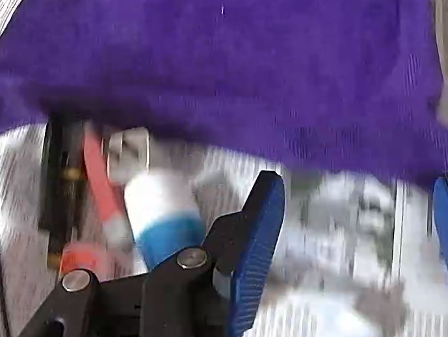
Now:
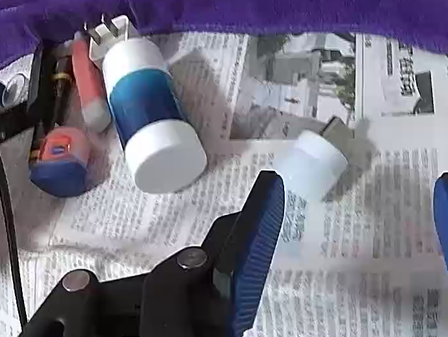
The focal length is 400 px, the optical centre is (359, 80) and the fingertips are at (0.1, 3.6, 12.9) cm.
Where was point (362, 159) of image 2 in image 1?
[395, 323]
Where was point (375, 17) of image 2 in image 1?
[417, 175]
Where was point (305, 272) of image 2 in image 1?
out of view
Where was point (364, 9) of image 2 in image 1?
[405, 165]
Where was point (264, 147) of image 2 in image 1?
[299, 298]
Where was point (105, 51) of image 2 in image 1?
[126, 178]
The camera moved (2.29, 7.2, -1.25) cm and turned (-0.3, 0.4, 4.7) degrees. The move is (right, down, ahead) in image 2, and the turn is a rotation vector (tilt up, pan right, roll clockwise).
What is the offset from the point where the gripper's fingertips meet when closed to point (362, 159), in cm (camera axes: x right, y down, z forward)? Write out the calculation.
In image 1: (395, 323)
Lens distortion: too large to triangulate
Estimated depth ~ 16.8 cm
Right of the camera = (x - centre x) * depth / focal length = (362 - 359) * 16.8 / 400 = 0.1 cm
Down from the camera = (y - centre y) * depth / focal length = (159 - 80) * 16.8 / 400 = 3.3 cm
Offset = (right, down, depth) - fingertips = (0.1, 3.3, 16.8) - (0.1, 3.6, 12.9) = (0.0, -0.3, 3.9) cm
Between the fingers? no
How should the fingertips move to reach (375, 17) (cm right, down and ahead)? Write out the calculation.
In image 1: (417, 175)
Lens distortion: small
With the camera's turn undone = (417, 175) rotated by (0.3, -0.4, -4.7) degrees = (422, 168)
Disparity in y = 168 - 17 = 151 px
Pixels from centre = 168 - 80 = 88 px
Depth = (focal length * move down - pixels from centre * move ahead) / disparity = (400 * 7.2 - 88 * (-1.25)) / 151 = (2880 - (-110)) / 151 = 2990 / 151 = 19.8 cm
Right of the camera = (x - centre x) * depth / focal length = (375 - 359) * 19.8 / 400 = 0.8 cm
Down from the camera = (y - centre y) * depth / focal length = (17 - 80) * 19.8 / 400 = -3.1 cm
Offset = (right, down, depth) - fingertips = (0.8, -3.1, 19.8) - (0.1, 3.6, 12.9) = (0.7, -6.7, 6.9) cm
Between the fingers? no
